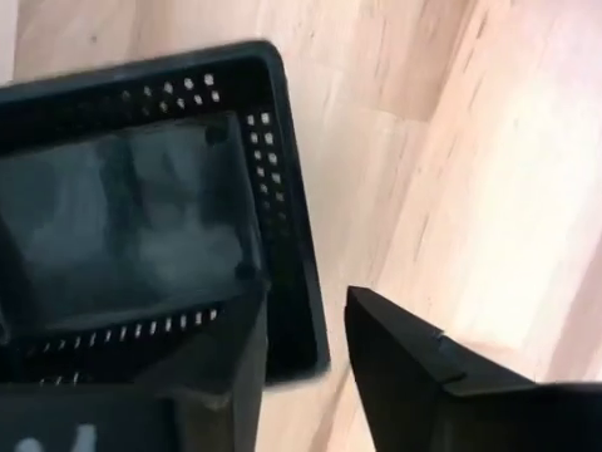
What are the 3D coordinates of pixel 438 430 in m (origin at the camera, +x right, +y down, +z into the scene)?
(0.021, 0.031, 0.062)

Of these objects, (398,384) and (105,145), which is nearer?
(398,384)

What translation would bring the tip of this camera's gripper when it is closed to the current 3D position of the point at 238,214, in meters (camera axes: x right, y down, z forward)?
(-0.029, -0.024, 0.063)

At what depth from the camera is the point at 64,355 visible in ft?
0.543

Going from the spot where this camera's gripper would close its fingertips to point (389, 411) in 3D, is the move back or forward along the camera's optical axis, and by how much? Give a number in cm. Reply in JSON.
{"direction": "back", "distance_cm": 3.0}

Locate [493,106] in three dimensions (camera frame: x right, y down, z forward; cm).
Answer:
(8.6, -5.4, 18.8)

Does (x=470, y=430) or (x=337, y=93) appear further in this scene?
(x=337, y=93)

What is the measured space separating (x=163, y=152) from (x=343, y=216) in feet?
0.272

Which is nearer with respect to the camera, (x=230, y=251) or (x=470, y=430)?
(x=470, y=430)

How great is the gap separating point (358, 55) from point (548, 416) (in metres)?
0.159

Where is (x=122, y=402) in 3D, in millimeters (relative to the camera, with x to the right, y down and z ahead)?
(-15, 15, 33)

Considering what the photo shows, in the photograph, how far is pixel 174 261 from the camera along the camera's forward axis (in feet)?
0.563

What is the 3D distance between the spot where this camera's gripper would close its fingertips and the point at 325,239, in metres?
0.079

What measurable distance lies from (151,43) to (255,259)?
98mm

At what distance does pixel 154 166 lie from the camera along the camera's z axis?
162 mm

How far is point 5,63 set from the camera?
0.149 metres

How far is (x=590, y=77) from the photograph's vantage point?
0.193 m

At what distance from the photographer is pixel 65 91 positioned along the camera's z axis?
0.387ft

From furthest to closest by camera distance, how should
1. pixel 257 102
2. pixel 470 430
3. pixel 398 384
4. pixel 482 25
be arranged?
pixel 482 25
pixel 257 102
pixel 398 384
pixel 470 430

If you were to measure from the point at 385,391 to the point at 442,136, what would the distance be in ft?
0.448

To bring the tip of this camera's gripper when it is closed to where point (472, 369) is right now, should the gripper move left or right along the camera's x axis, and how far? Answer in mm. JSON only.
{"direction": "right", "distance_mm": 24}

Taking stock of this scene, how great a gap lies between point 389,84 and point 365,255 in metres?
0.076

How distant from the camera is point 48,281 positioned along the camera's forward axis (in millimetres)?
166

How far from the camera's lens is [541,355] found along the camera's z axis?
0.731ft

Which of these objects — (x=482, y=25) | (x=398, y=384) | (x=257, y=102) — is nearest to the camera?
(x=398, y=384)

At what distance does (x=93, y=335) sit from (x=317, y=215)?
0.113m

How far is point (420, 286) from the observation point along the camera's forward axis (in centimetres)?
20.0
